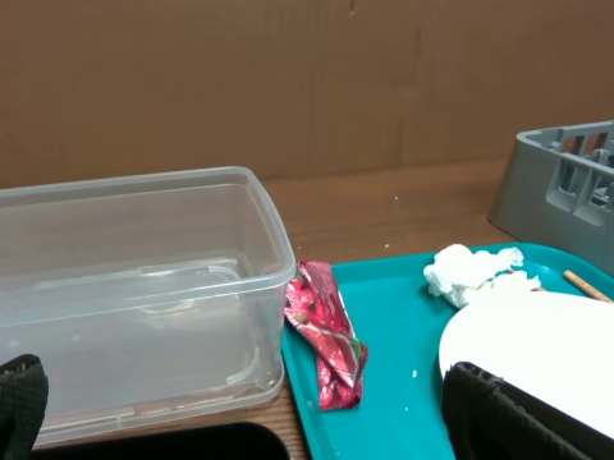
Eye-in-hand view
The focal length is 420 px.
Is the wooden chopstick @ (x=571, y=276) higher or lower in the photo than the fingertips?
The wooden chopstick @ (x=571, y=276) is higher in the photo.
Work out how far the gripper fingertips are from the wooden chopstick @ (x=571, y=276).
Something like 16.3 inches.
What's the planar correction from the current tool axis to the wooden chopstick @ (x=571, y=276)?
Move the gripper 11.8 inches right and 5.2 inches down.
